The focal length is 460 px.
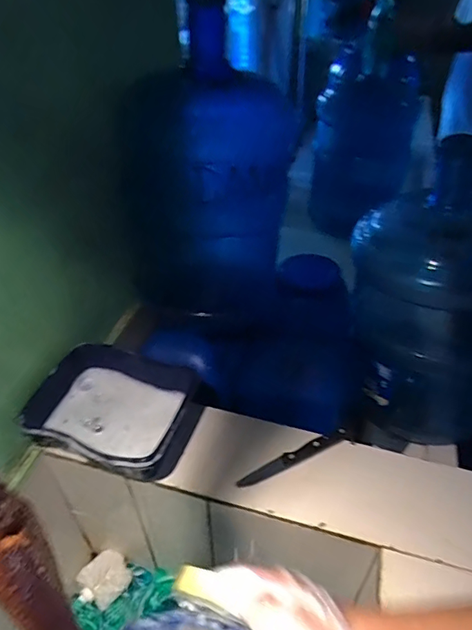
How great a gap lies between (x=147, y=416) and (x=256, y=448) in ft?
0.519

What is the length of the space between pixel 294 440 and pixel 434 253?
0.319 m

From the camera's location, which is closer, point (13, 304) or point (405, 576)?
point (405, 576)

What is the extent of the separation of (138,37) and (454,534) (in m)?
0.990

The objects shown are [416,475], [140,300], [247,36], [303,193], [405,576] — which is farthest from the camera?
[247,36]

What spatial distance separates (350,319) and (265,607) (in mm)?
505

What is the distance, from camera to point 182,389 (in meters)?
0.673

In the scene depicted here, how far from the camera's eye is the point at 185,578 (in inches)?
17.61

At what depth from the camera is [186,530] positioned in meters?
0.893

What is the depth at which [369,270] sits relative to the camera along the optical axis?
682 mm

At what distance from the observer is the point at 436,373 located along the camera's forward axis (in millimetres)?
710

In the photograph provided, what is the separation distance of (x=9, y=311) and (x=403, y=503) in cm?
58.3

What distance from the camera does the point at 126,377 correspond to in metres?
0.694

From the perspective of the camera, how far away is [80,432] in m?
0.628

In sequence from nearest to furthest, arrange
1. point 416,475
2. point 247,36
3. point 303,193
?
point 416,475 < point 303,193 < point 247,36

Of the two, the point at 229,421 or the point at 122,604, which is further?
the point at 122,604

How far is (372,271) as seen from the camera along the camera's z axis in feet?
2.211

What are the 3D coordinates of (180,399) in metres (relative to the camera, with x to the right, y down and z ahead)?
(-0.080, 0.123, 0.669)

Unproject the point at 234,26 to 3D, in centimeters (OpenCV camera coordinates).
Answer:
(-0.7, -120.8, 193.7)

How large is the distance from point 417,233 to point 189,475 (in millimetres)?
458

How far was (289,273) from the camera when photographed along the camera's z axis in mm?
894

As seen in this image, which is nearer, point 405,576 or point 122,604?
point 405,576

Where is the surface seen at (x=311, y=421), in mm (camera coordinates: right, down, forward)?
(132, 186, 806)
